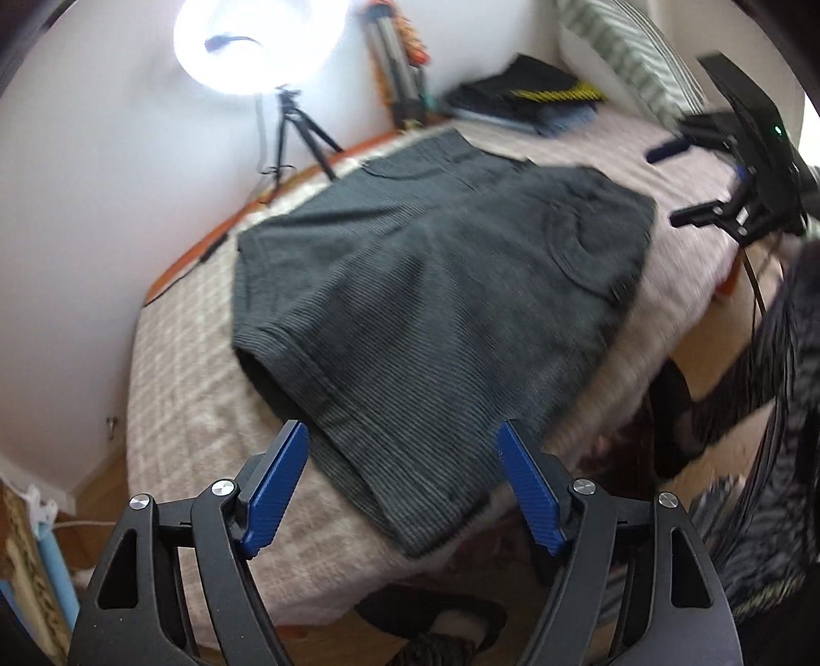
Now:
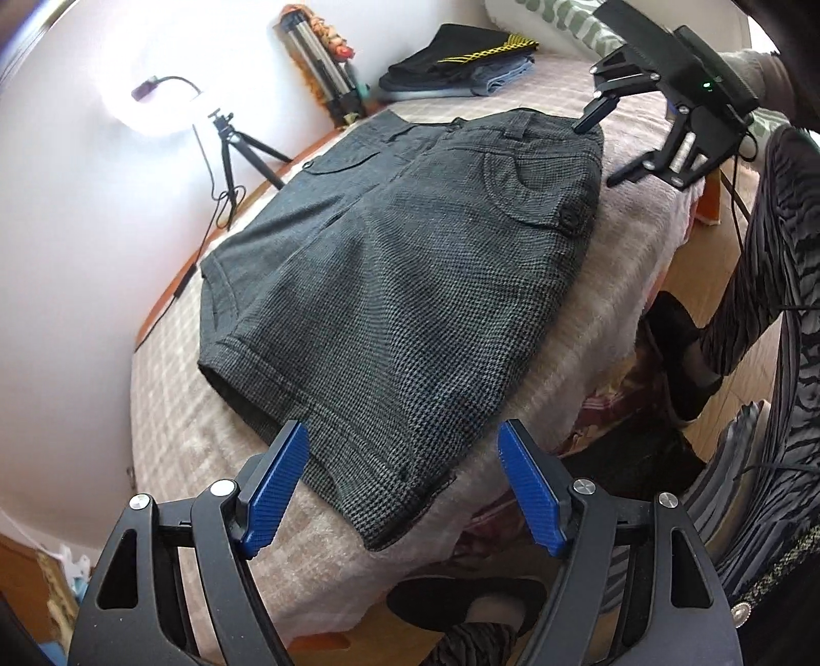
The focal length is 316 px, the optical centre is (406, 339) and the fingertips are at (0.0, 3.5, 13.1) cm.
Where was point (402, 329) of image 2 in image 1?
[460, 360]
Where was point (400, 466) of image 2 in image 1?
[449, 488]
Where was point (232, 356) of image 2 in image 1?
[277, 347]
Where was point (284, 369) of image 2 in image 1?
[329, 371]
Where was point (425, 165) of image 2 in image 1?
[492, 200]
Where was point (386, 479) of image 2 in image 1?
[435, 497]
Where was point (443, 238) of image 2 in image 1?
[503, 281]
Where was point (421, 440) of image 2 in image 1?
[473, 468]
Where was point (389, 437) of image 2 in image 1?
[438, 459]
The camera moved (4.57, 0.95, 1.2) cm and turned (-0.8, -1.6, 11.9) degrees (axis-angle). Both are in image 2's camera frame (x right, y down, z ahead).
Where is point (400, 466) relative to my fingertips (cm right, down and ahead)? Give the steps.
In image 1: (449, 488)
Lens distortion: too large to triangulate
Depth by eye ≈ 14.2 cm
Right of the camera ≈ -0.3 cm
Down from the camera ≈ 6.1 cm
From the fingertips = (right, down, depth) - fingertips = (-0.3, 6.1, 14.2) - (0.0, 3.5, 13.1) = (-0.3, 2.6, 1.1) cm
Between the fingers? no
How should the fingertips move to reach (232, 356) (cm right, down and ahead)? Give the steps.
In image 1: (277, 347)
Lens distortion: too large to triangulate
Depth by eye ≈ 21.8 cm
Right of the camera ≈ -13.5 cm
Down from the camera ≈ 1.3 cm
From the fingertips = (right, down, depth) - fingertips = (-13.5, 1.3, 21.8) - (0.0, 3.5, 13.1) = (-13.5, -2.2, 8.7) cm
Between the fingers? no
